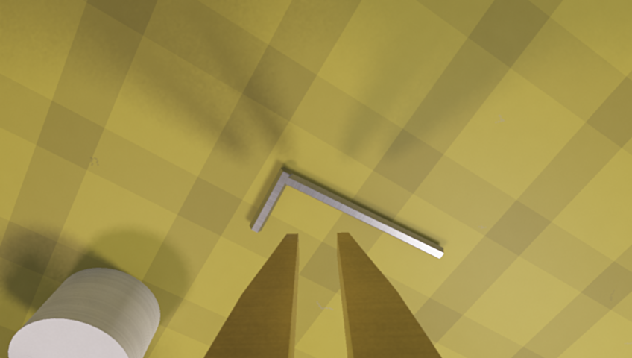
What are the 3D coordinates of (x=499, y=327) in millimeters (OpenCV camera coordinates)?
(87, 70, 186)

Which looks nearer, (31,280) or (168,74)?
(168,74)

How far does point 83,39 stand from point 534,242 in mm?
193

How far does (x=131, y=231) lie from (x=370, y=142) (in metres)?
0.105

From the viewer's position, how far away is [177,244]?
166 mm

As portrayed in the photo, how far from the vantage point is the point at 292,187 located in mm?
153

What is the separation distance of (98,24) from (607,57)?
177 mm

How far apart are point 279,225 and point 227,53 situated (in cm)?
7.0

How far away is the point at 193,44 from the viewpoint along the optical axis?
0.443 ft

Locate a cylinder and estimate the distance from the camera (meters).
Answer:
(91, 319), 0.145 meters

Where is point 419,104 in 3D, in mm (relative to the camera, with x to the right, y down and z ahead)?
(38, -28, 144)

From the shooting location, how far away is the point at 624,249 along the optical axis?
0.557 feet

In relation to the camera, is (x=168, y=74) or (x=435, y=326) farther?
(x=435, y=326)

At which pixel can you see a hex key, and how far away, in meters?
(337, 203), 0.154 meters

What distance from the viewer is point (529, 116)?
147 mm

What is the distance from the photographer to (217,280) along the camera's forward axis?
0.173 meters

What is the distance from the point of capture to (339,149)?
15.1 cm

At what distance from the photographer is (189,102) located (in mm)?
143

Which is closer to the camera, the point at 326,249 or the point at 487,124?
the point at 487,124
